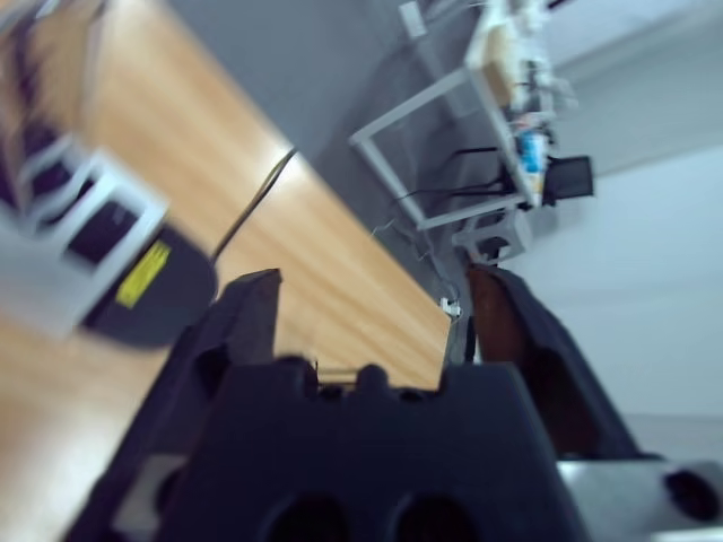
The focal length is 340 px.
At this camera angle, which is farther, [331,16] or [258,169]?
[331,16]

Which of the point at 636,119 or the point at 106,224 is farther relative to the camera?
the point at 636,119

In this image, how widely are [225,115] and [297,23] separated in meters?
1.573

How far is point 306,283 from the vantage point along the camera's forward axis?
58.5cm

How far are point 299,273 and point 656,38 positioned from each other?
4273 millimetres

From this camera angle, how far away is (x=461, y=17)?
3.148 m

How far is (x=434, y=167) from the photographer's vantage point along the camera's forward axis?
2527mm

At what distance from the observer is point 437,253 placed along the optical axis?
7.793ft

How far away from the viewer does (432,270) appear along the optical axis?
7.510ft

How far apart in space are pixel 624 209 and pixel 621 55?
2.000 metres

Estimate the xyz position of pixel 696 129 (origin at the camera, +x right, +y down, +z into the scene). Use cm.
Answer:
(232.9, -113.3, 231.7)

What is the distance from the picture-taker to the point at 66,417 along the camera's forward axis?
337mm

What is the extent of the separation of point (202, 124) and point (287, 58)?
1.398 meters

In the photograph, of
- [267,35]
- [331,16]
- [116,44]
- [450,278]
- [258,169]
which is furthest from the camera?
[450,278]

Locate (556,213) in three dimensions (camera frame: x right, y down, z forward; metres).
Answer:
(1.493, -0.592, 2.702)

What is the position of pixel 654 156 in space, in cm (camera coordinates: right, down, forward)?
(208.0, -96.2, 242.1)

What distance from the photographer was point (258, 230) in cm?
52.8

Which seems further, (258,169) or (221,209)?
(258,169)

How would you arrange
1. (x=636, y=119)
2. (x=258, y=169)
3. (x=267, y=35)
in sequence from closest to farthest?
(x=258, y=169)
(x=267, y=35)
(x=636, y=119)

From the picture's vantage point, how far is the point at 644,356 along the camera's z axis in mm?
1771

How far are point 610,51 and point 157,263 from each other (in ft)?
14.627

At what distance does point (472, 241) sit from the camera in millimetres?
2555

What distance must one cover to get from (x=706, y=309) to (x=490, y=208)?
1.226 meters
